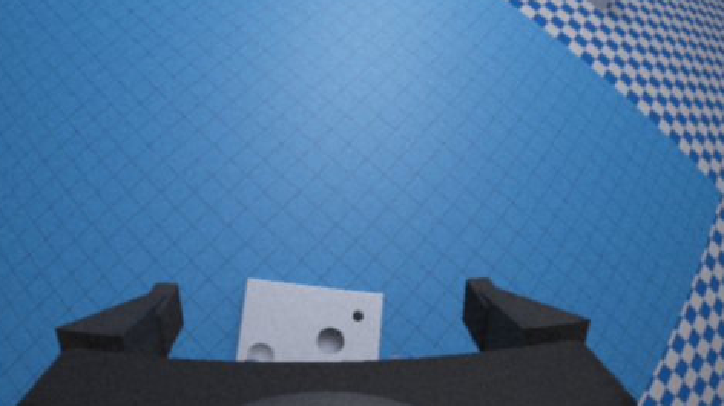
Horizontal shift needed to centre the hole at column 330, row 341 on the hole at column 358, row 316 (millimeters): 19
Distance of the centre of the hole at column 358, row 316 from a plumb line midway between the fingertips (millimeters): 24
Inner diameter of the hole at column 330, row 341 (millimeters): 14
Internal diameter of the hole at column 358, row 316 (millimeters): 6
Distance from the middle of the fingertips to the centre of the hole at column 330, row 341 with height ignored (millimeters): 13
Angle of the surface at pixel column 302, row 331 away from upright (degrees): 90
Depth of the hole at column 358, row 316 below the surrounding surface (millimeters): 7
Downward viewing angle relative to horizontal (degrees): 68
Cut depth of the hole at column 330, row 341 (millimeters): 9
